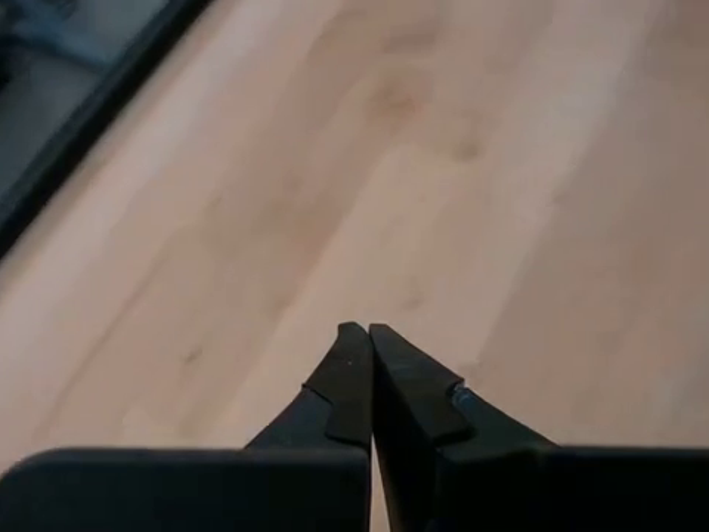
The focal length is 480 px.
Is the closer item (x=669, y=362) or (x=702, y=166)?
(x=669, y=362)

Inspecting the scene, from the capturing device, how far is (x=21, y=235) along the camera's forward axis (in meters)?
0.319

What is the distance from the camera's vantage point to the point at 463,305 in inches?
9.09

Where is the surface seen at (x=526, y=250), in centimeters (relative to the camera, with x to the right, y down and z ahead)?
(8.2, -0.7, 23.6)

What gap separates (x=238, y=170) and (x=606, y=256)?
0.209 metres

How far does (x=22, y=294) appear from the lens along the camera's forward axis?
299 millimetres

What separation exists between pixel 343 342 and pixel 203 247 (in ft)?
0.680

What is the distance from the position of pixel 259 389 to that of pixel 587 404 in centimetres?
14.7

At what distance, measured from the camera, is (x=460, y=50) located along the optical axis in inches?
11.83

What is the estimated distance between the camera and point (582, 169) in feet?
0.812

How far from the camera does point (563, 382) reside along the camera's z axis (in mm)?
207

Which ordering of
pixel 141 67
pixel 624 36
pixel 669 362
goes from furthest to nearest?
pixel 141 67 > pixel 624 36 > pixel 669 362

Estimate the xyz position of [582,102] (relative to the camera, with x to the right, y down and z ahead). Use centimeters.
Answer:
(12.1, -8.7, 26.4)

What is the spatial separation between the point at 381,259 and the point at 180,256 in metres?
0.122

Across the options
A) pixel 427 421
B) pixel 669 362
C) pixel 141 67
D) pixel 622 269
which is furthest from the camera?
pixel 141 67

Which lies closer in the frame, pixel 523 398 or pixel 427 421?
pixel 427 421

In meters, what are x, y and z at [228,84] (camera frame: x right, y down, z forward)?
(-0.091, -0.130, 0.337)

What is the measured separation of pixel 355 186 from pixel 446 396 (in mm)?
213

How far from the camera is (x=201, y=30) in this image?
0.373 m

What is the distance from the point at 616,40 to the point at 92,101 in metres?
0.352

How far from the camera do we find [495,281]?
0.763 ft

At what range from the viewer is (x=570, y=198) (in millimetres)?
242

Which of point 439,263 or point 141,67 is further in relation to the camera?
point 141,67
